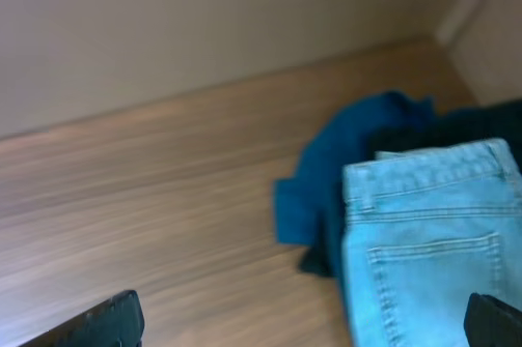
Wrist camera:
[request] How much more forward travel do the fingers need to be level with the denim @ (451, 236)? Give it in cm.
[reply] 21.8
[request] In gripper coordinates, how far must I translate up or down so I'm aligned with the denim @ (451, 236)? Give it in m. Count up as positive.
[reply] -0.118
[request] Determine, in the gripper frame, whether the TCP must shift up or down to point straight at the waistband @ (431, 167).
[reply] down
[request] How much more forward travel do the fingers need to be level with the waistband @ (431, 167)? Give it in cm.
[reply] 26.3
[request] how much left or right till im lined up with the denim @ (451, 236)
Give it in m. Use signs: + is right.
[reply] +0.141
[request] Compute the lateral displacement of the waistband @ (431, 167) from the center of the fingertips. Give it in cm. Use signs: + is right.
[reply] +12.6
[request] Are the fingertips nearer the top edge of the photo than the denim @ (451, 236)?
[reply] no
